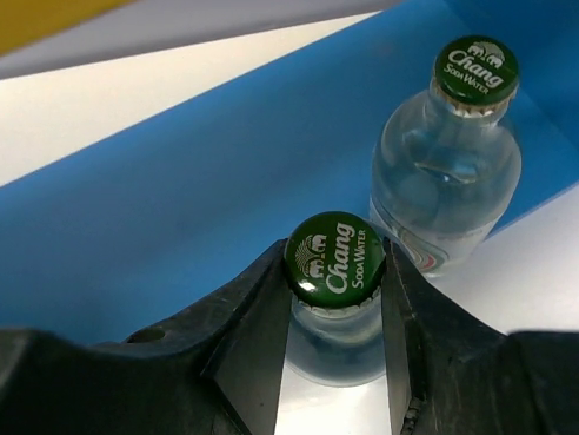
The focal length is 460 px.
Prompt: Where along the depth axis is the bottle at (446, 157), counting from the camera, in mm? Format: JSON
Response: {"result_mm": 174}

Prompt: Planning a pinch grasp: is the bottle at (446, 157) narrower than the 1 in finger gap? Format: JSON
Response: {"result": false}

